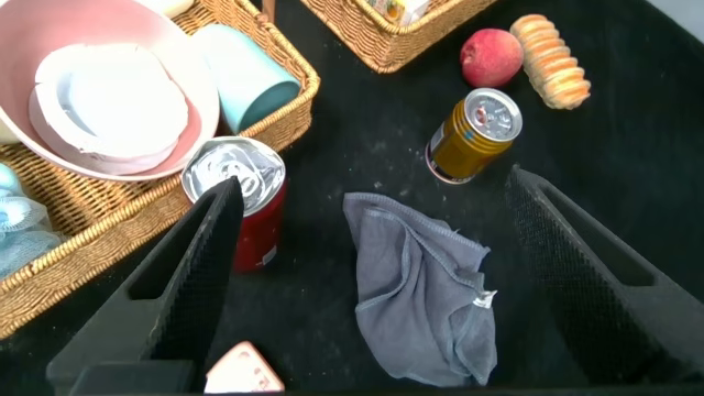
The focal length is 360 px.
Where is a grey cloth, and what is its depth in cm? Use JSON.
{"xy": [424, 311], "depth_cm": 30.8}
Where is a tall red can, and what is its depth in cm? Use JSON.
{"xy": [233, 155], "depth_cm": 20.8}
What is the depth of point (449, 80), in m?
0.458
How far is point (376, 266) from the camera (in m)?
0.325
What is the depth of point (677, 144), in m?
0.490
